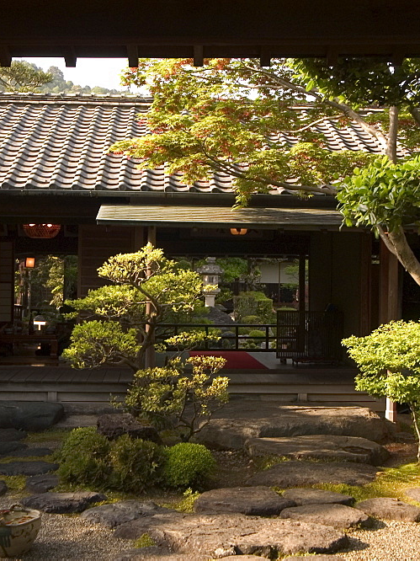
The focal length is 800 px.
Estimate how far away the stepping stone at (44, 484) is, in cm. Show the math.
Opposite edges: (25, 486), (59, 480)
True span ≈ 32.0 cm
Span in pixels = √((59 − 25)² + (486 − 480)²) = 35 px
Depth = focal length × true span / span in pixels = 800 × 32.0 / 35 = 731.4 cm
